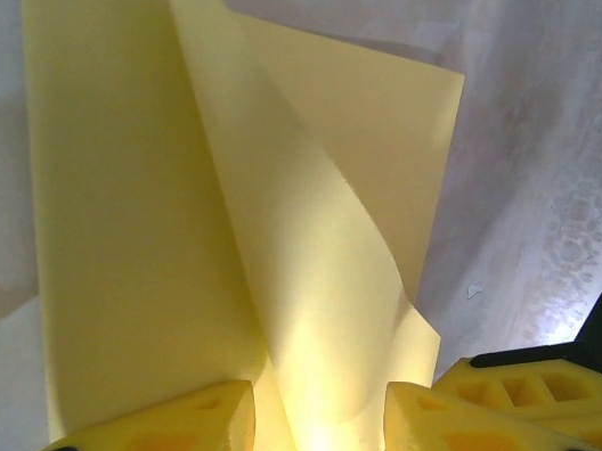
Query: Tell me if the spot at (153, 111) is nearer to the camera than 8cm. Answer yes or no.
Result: Yes.
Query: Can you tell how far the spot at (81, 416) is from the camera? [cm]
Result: The depth of the spot at (81, 416) is 6.9cm.
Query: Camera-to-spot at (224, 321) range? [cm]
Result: The z-distance from the camera to the spot at (224, 321) is 8.5cm.
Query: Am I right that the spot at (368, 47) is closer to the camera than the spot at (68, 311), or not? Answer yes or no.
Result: No.
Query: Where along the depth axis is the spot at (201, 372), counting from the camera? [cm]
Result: Along the camera's viewing axis, the spot at (201, 372) is 8.4cm out.
